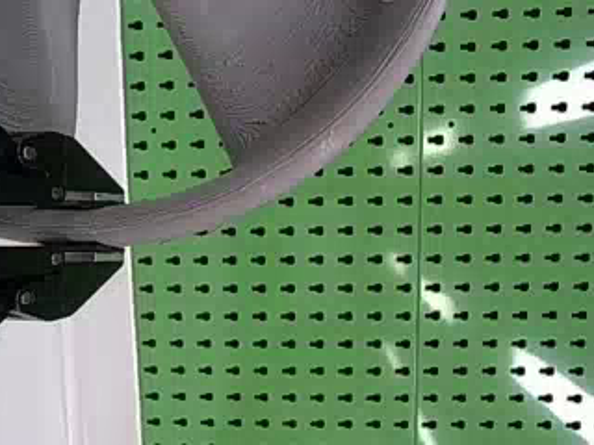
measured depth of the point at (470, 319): 27.4 inches
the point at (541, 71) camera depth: 26.0 inches
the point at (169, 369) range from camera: 27.9 inches
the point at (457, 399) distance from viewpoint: 27.9 inches
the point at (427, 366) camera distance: 27.6 inches
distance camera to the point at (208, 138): 26.6 inches
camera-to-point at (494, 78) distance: 26.3 inches
